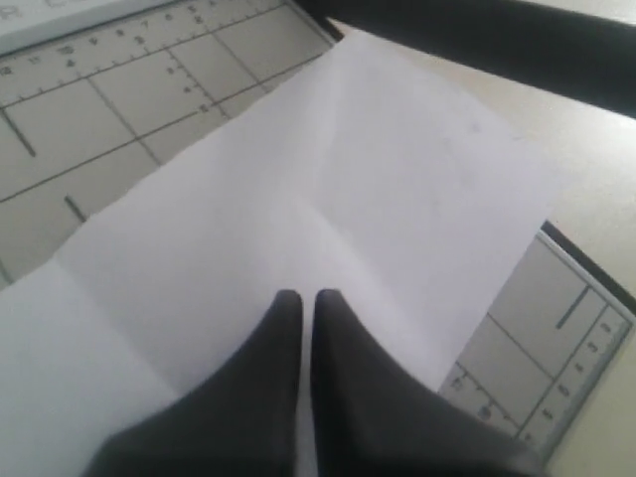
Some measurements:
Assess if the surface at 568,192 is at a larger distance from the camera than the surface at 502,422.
yes
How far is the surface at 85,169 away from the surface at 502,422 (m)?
0.141 m
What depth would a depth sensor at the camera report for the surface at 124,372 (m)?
0.117 m
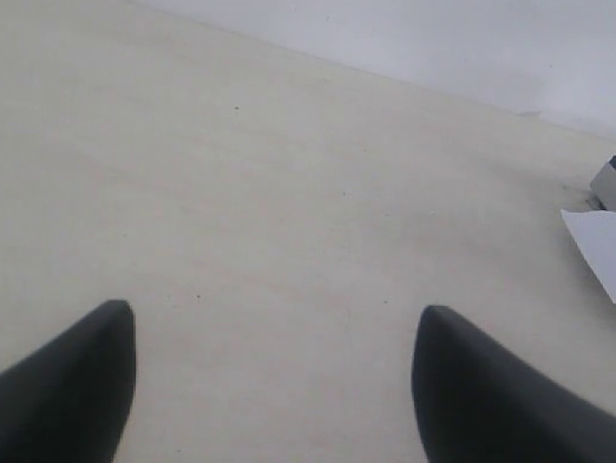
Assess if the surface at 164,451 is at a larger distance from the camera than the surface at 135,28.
no
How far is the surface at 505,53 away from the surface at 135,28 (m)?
0.410 m
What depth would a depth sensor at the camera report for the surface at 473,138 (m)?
0.616 m
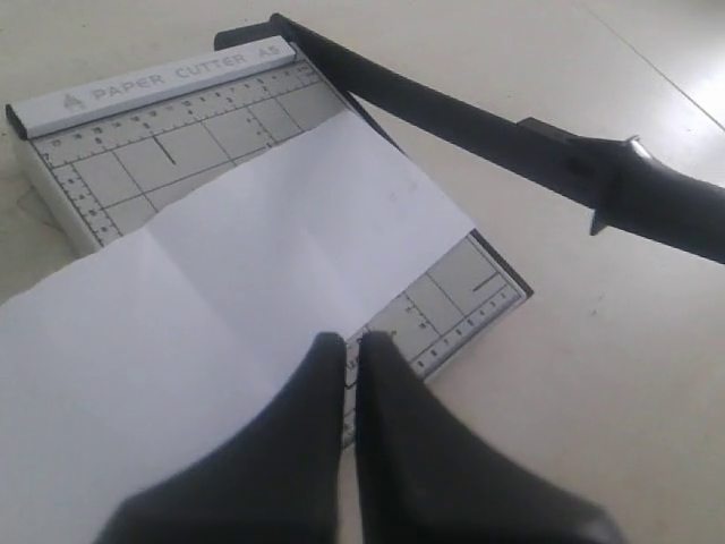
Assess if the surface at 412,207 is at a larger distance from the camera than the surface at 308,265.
yes
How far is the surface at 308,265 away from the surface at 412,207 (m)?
0.077 m
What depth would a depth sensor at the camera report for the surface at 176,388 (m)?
0.223 m
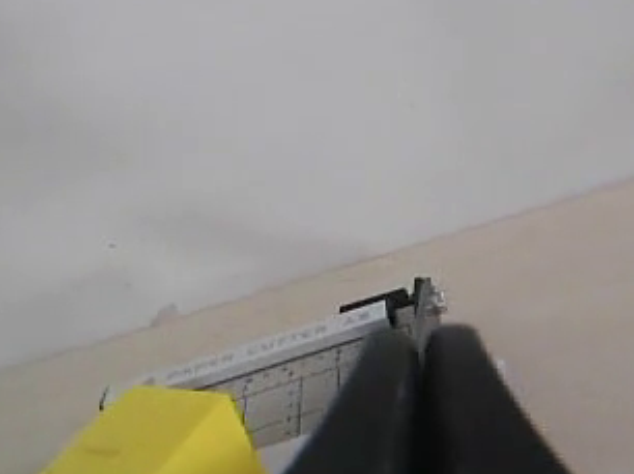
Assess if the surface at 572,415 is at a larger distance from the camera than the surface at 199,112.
no
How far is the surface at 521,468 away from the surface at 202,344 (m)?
0.621 m
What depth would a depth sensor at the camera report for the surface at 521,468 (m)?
0.088 m
